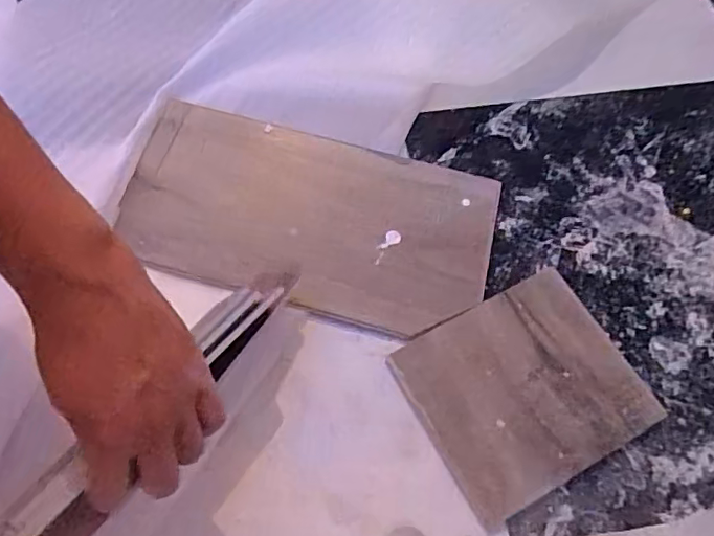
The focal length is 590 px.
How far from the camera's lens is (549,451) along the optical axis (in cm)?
47.6

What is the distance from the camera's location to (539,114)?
1.973 ft

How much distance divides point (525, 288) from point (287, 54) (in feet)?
1.077

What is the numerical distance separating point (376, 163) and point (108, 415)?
0.347 metres

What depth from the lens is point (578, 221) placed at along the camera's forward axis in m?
0.561

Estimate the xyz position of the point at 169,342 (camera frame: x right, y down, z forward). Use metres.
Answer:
(-0.109, 0.043, 0.338)

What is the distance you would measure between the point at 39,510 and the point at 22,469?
58 millimetres

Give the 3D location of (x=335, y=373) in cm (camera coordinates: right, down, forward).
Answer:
(-1.9, 8.6, 49.8)

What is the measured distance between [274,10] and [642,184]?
411 mm

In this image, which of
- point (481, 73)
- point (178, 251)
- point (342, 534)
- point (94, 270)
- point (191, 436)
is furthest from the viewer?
point (481, 73)

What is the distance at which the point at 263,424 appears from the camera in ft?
1.578

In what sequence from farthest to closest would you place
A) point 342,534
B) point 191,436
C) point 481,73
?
point 481,73
point 342,534
point 191,436

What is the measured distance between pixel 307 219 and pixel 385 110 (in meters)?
0.134

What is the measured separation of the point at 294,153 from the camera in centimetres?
56.4

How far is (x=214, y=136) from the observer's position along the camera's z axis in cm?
56.1

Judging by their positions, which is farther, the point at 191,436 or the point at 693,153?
the point at 693,153

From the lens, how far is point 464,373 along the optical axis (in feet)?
1.633

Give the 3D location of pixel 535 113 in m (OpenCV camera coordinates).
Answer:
(0.179, -0.157, 0.601)

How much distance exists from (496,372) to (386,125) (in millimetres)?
248

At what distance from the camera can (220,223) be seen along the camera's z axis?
1.746ft

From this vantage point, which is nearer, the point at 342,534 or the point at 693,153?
the point at 342,534

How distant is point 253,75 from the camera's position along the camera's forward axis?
58.6 centimetres
